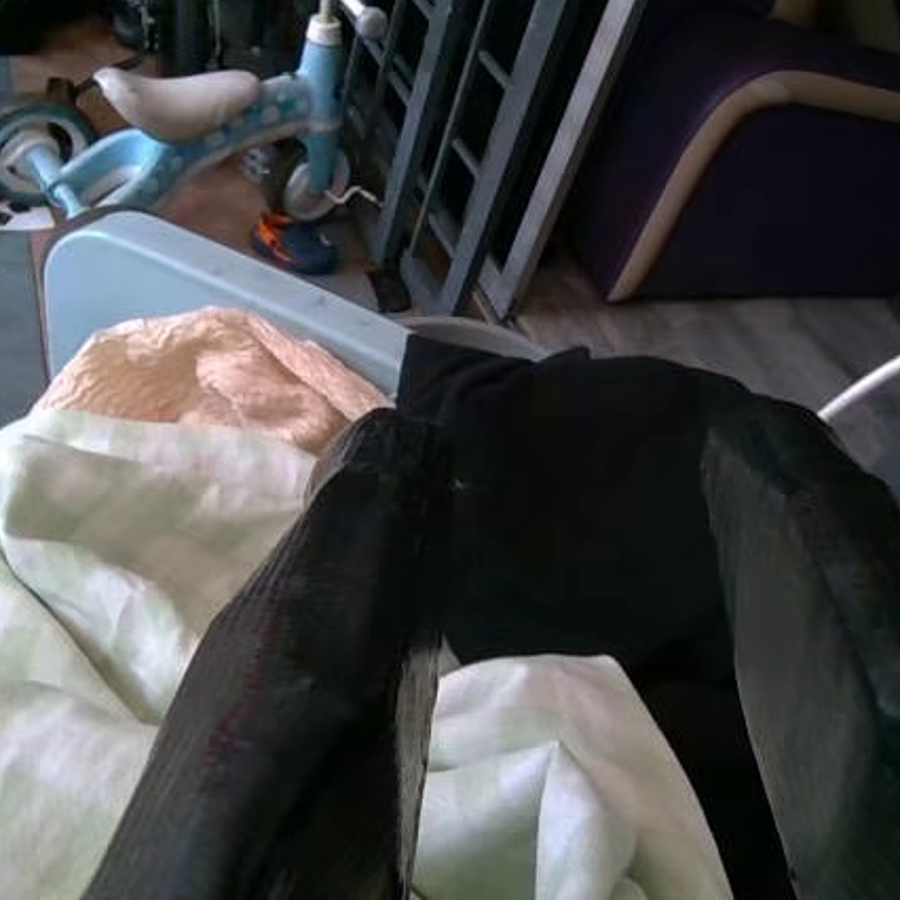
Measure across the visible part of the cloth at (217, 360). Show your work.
Physical size ≈ 4.3 cm
Opposite edges: (208, 424), (226, 309)
Apparent size = √((226 - 208)² + (424 - 309)²) = 116 px
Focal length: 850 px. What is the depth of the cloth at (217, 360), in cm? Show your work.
Distance = focal length · physical size / apparent size = 850 · 4.3 / 116 = 31.5 cm
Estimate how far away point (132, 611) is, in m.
0.229
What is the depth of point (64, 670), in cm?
21.5
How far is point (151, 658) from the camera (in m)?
0.217
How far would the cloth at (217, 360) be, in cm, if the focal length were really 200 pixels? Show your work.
Distance = focal length · physical size / apparent size = 200 · 4.3 / 116 = 7.4 cm
